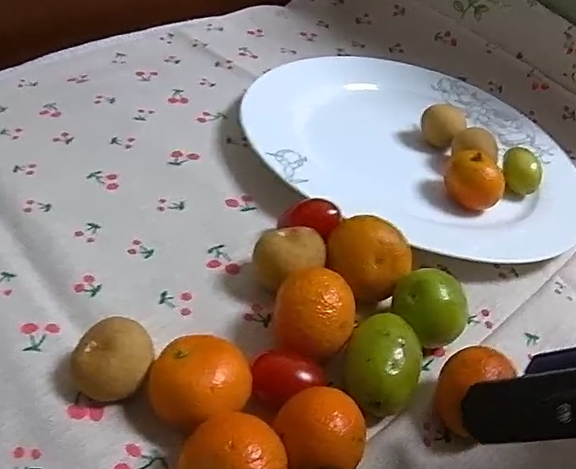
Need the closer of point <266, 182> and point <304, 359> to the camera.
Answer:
Point <304, 359>.
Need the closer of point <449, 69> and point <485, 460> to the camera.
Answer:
Point <485, 460>.
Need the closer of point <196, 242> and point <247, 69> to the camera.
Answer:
Point <196, 242>.
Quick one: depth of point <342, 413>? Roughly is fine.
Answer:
167 millimetres.
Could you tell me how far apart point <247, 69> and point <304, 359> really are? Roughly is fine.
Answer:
251 millimetres.
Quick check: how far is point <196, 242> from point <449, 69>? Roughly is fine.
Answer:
281 millimetres.
